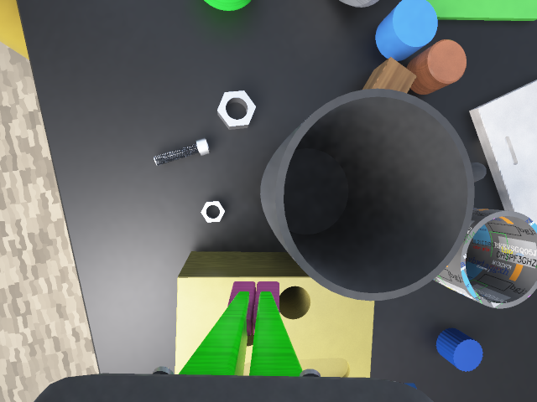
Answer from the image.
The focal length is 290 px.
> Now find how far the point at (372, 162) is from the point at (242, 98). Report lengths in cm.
Around 10.7 cm
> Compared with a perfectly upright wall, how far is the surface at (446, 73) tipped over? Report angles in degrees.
Around 90°
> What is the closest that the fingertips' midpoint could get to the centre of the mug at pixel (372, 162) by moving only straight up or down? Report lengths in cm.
Around 6.8 cm
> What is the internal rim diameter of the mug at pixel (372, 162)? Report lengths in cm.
Around 8.6 cm
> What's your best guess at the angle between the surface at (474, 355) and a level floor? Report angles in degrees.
Around 0°
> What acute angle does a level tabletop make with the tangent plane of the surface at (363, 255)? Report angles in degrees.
Around 87°
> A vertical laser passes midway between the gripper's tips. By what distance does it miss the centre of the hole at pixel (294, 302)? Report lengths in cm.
Around 3.8 cm
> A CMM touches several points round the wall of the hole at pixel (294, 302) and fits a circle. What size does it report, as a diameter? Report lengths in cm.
Around 2.1 cm
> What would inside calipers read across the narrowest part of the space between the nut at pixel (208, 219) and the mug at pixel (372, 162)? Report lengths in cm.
Around 2.9 cm
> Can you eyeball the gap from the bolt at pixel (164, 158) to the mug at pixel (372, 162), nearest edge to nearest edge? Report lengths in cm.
Around 4.5 cm
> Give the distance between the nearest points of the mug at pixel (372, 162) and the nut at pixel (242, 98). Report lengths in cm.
Around 3.1 cm
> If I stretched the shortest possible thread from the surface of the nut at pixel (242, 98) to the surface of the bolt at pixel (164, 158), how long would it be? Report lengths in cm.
Around 2.0 cm
